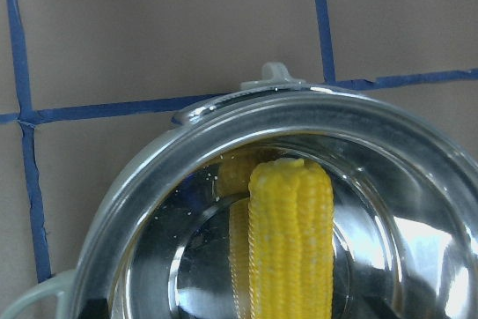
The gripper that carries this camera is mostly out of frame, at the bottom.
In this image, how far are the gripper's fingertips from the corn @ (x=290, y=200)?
around 8.7 cm

